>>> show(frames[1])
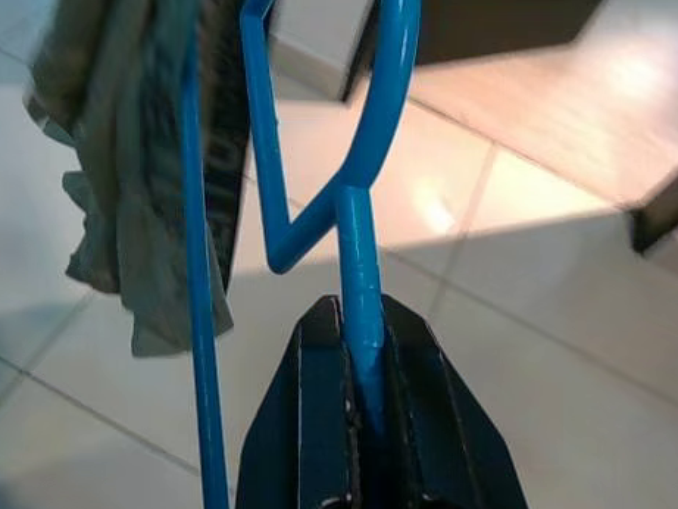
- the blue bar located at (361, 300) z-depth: 8.8 cm
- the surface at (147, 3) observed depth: 18.8 cm
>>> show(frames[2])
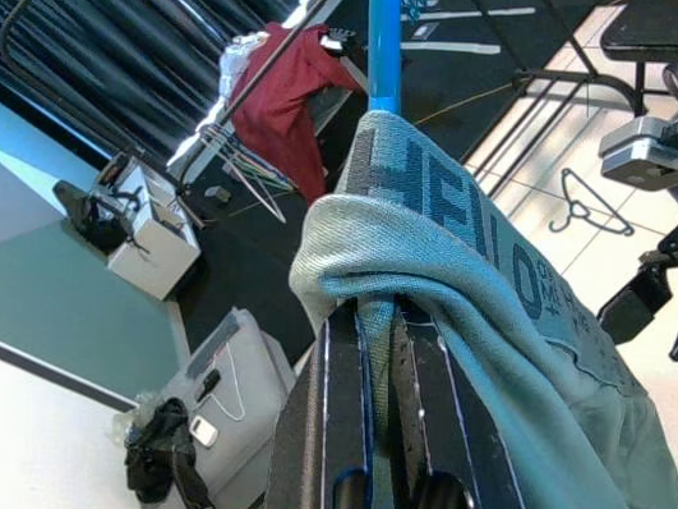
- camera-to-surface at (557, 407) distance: 12.8 cm
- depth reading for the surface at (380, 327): 9.8 cm
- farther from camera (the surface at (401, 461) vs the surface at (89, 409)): the surface at (89, 409)
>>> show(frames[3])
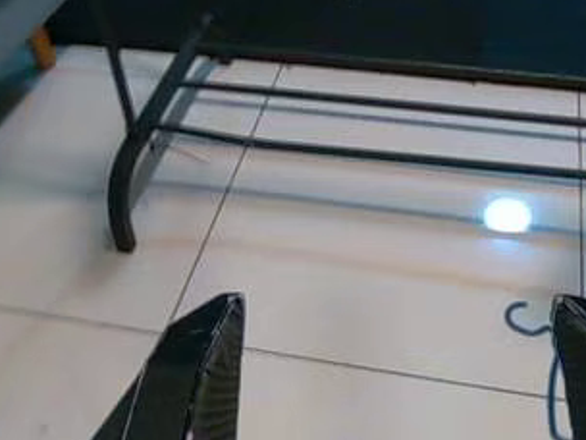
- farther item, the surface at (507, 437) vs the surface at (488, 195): the surface at (488, 195)
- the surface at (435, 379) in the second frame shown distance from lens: 8.0 cm
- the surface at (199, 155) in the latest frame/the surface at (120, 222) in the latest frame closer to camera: the surface at (120, 222) in the latest frame
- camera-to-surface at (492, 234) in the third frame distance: 106.8 cm
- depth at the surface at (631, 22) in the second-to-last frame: 107.3 cm
